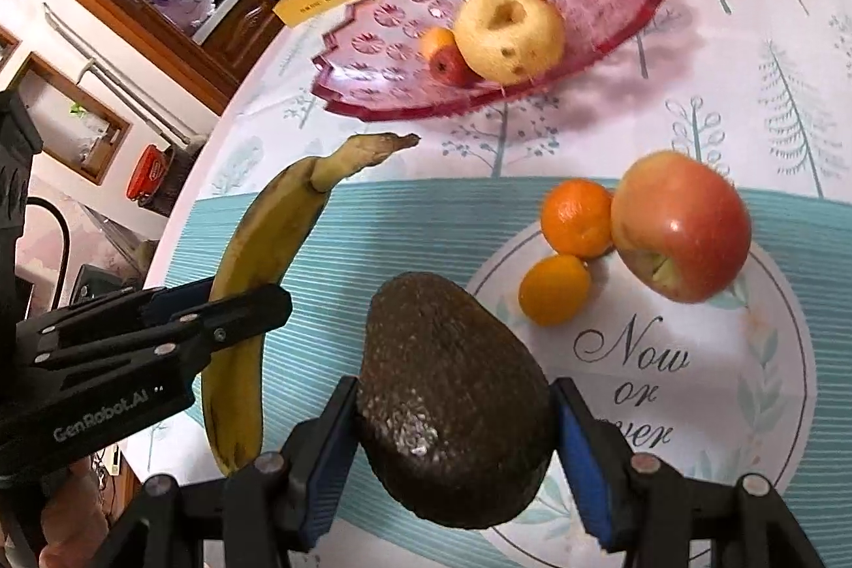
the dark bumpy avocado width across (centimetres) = 5.3
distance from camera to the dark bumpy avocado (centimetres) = 9.4
